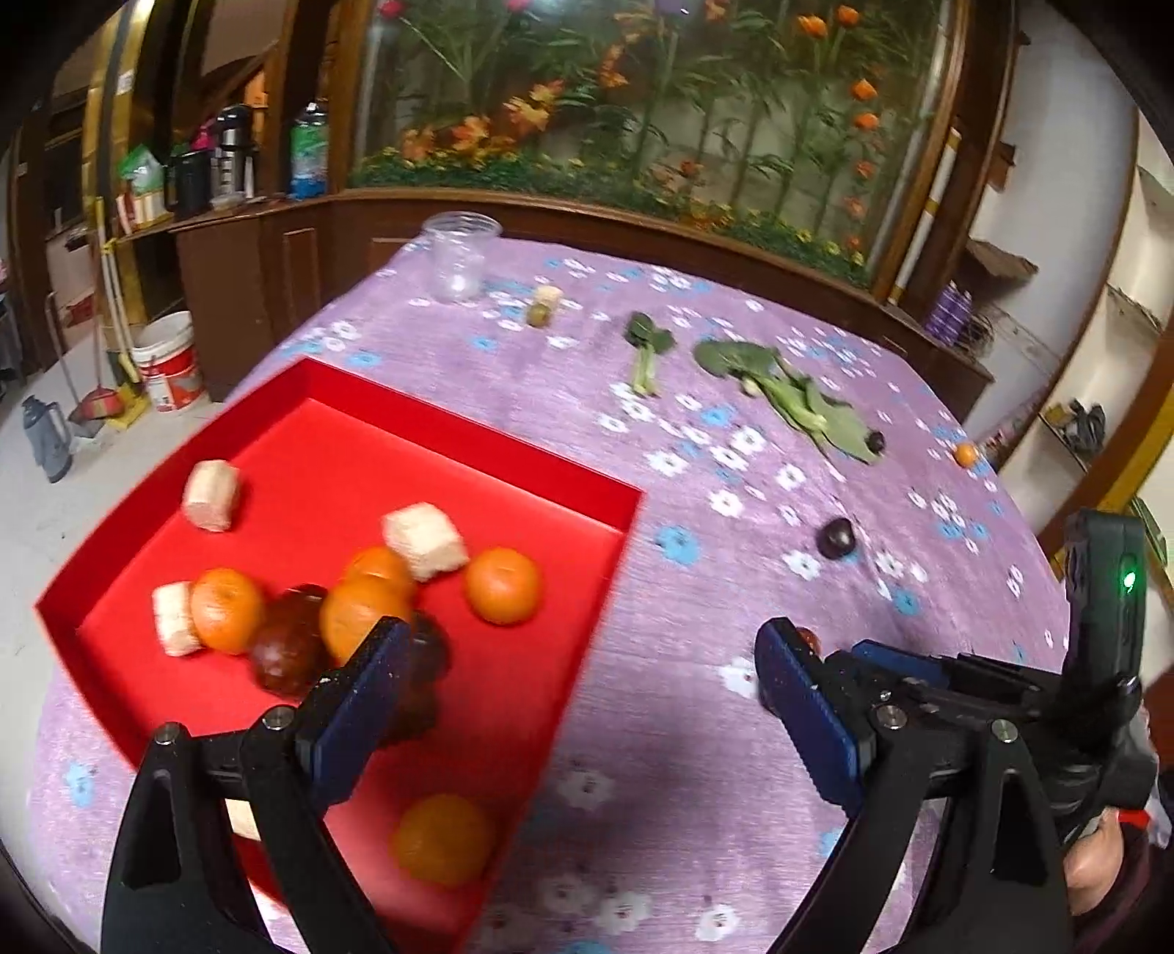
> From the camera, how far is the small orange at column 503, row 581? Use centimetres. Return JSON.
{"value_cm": 18.4}
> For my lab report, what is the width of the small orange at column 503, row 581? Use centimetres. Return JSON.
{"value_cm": 3.3}
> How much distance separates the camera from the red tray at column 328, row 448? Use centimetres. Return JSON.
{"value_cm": 24.0}
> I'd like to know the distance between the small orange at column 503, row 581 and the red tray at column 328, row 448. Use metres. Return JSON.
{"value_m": 0.148}
